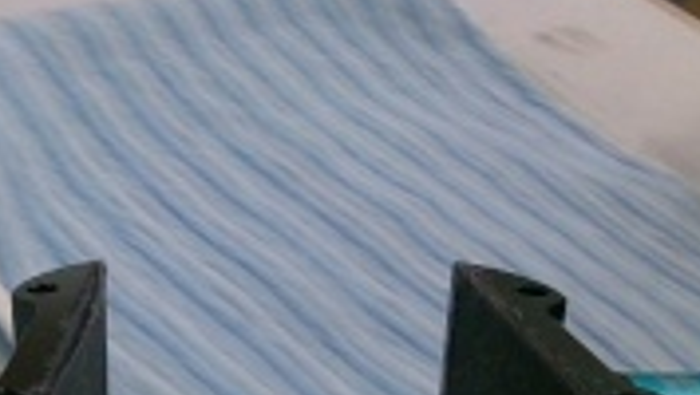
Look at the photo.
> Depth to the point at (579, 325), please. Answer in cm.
26.6 centimeters
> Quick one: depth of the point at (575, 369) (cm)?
8.2 centimeters
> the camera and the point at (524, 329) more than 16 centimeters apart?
No
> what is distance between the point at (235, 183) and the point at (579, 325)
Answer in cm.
11.0 centimeters
